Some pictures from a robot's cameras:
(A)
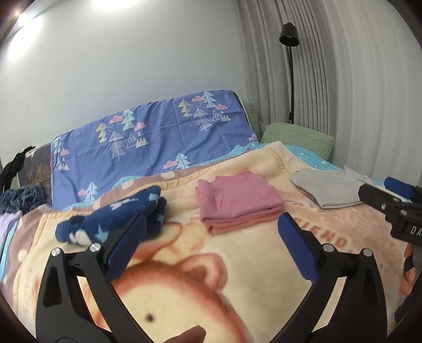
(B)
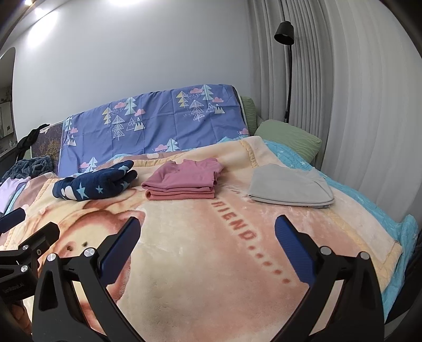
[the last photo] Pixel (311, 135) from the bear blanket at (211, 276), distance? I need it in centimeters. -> Straight line: 83.5 cm.
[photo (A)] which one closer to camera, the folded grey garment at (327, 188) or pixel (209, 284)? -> Pixel (209, 284) is closer to the camera.
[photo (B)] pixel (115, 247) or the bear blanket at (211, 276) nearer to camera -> Pretty sure it's pixel (115, 247).
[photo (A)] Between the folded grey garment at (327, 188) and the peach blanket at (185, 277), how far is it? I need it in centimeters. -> Straight line: 43.2 cm.
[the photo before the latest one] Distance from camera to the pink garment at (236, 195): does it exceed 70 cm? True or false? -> false
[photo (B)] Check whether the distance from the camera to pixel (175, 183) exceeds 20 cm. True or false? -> true
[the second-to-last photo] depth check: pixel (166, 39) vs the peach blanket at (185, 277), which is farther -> Pixel (166, 39), I'd say.
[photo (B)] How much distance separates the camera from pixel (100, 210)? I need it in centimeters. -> That's 38.2 cm.
